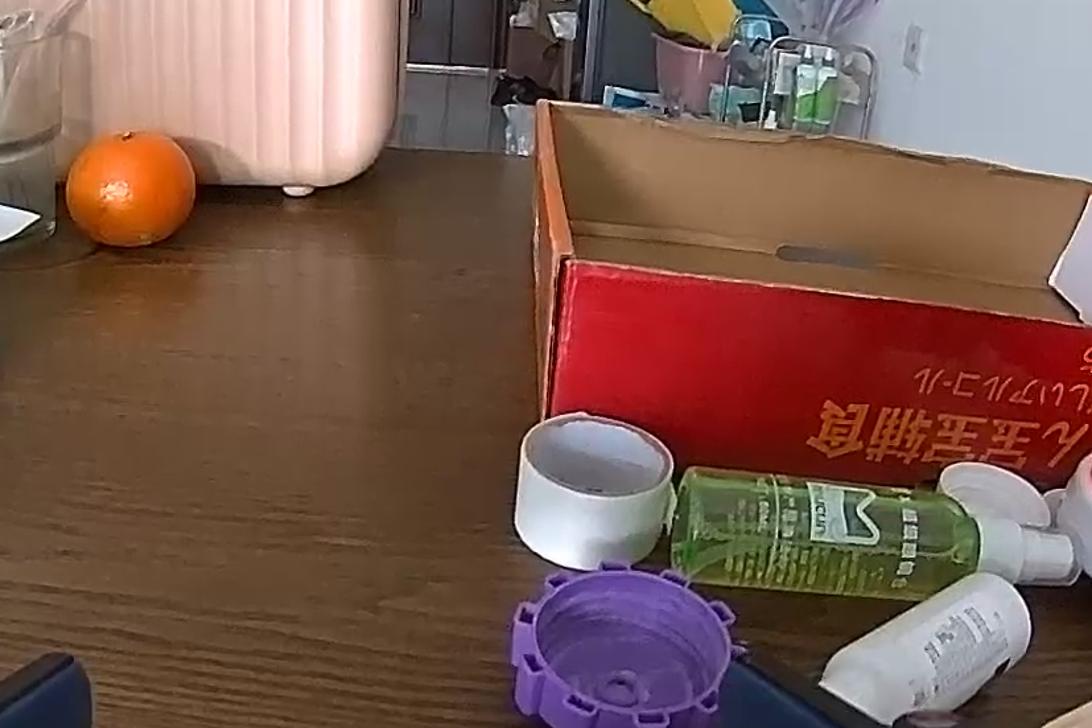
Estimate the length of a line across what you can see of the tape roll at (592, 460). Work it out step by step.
Actual size ≈ 4.2 cm
Edges: (518, 487), (671, 499)
Size in pixels = √((671 − 518)² + (499 − 487)²) = 153 px
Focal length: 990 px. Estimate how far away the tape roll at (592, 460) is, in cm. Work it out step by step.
Distance from the camera = focal length × actual size ÷ size in pixels = 990 × 4.2 ÷ 153 = 27.2 cm
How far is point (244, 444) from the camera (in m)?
0.326
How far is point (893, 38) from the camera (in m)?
1.795
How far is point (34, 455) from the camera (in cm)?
31.5
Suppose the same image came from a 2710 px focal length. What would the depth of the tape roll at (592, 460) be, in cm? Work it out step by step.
Distance from the camera = focal length × actual size ÷ size in pixels = 2710 × 4.2 ÷ 153 = 74.4 cm
